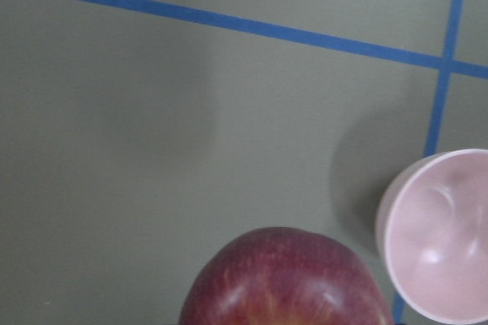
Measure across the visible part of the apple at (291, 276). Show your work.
True size ≈ 6.2 cm
Edge pixels: (197, 276), (371, 276)
Apparent size = 371 - 197 = 174 px
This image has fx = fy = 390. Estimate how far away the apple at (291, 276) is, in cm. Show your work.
Depth = focal length × true size / apparent size = 390 × 6.2 / 174 = 13.9 cm
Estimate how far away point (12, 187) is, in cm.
28.9
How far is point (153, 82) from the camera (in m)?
0.297
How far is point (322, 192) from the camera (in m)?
0.313
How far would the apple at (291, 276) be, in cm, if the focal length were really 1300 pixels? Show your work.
Depth = focal length × true size / apparent size = 1300 × 6.2 / 174 = 46.3 cm
